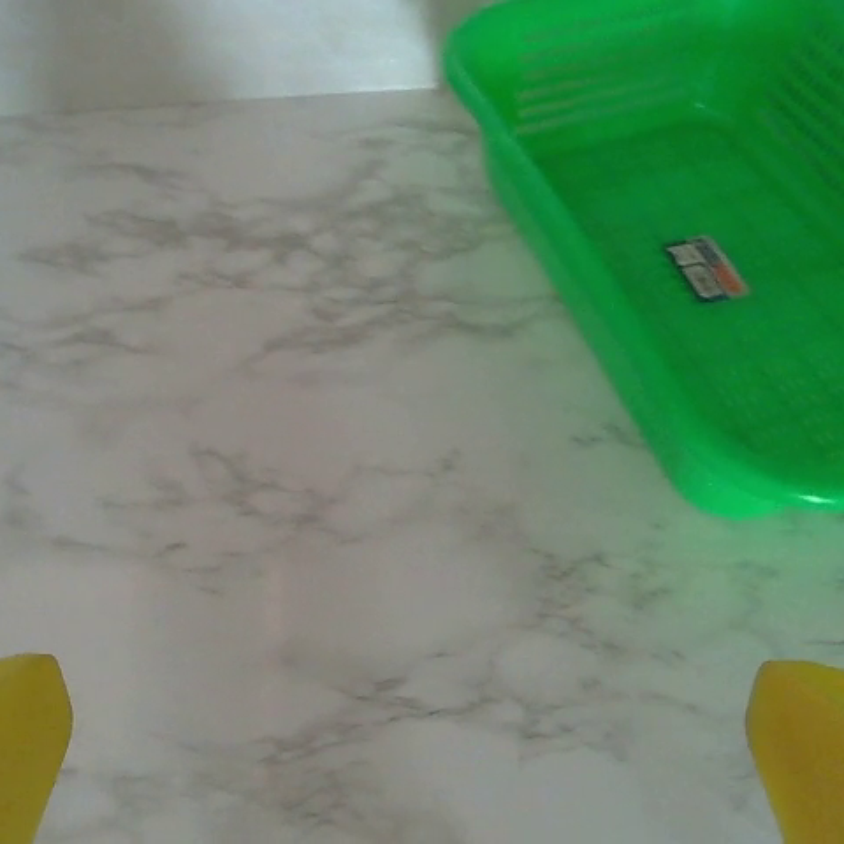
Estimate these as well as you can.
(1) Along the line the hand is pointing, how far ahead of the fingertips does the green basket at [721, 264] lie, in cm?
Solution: 37.3 cm
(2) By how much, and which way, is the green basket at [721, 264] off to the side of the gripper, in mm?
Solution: Right 197 mm
